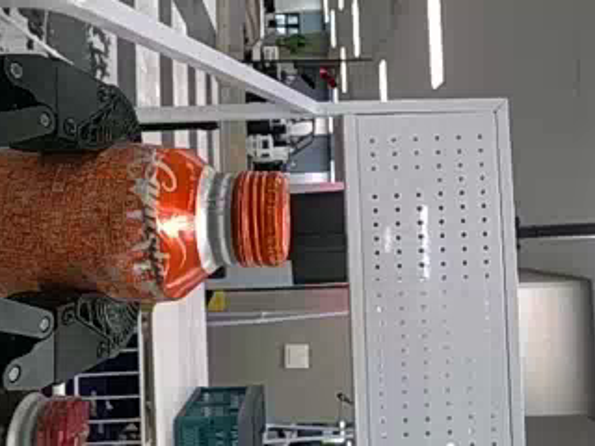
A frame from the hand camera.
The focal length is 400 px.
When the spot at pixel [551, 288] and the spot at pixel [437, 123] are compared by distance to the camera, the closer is the spot at pixel [437, 123].
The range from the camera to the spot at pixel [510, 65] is 2824 mm.
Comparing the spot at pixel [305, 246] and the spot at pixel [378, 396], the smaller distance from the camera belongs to the spot at pixel [378, 396].
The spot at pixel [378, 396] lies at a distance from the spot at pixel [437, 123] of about 324 mm.
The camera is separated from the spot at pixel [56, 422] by 261 mm.
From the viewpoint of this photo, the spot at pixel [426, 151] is 465 mm away.
